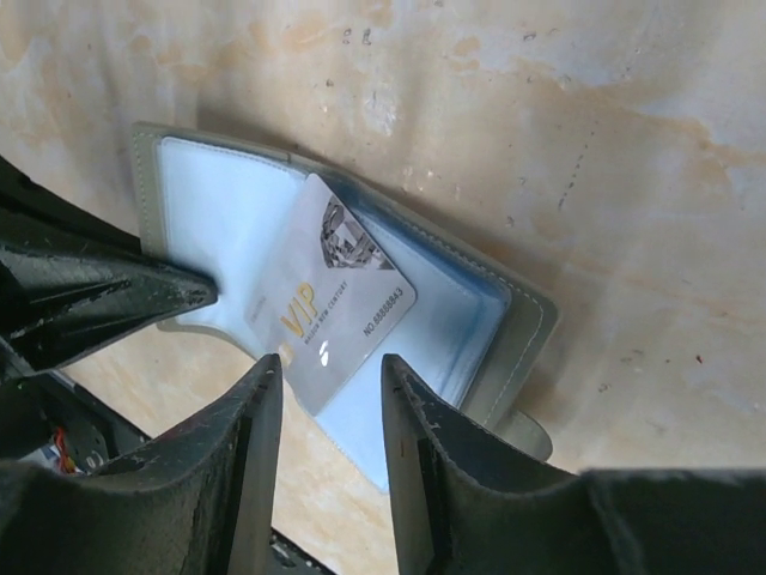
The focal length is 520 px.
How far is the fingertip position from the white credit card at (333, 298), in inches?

1.3

